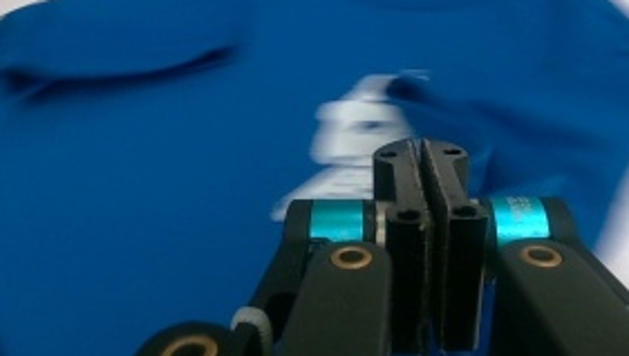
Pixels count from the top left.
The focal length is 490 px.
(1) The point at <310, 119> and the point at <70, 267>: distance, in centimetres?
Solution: 10.6 centimetres.
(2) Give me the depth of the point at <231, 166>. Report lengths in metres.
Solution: 0.197 metres.
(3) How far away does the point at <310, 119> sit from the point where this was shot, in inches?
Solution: 7.8 inches.
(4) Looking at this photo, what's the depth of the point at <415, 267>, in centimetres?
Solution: 8.4 centimetres.
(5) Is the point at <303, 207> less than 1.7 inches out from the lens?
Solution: No.
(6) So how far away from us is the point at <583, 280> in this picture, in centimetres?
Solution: 6.2 centimetres.
